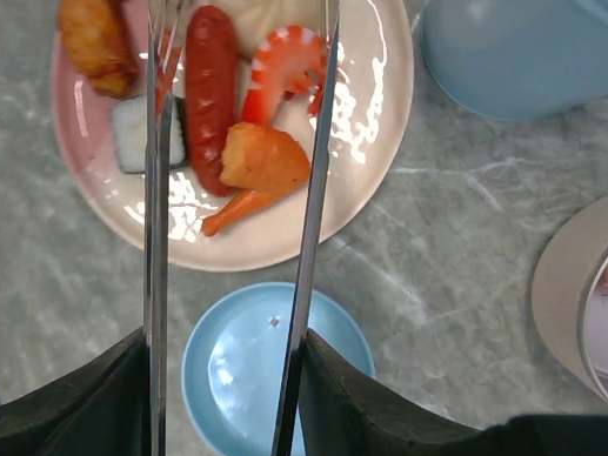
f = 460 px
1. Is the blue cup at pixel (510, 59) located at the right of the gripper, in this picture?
Yep.
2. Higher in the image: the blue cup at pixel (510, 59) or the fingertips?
The blue cup at pixel (510, 59).
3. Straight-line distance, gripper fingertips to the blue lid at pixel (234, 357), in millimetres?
About 149 millimetres.
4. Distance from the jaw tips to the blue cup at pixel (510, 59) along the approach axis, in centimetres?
About 9.2 centimetres.
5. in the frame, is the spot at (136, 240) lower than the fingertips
Nope.
